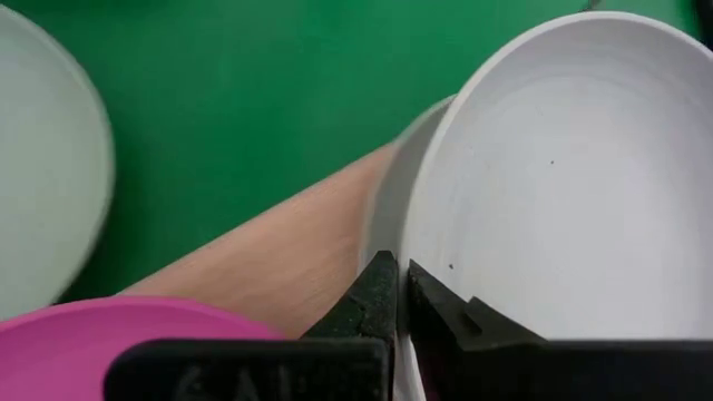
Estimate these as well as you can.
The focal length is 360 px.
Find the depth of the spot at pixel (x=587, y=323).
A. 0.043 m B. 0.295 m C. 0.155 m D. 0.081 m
C
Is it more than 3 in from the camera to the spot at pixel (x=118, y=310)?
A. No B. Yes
B
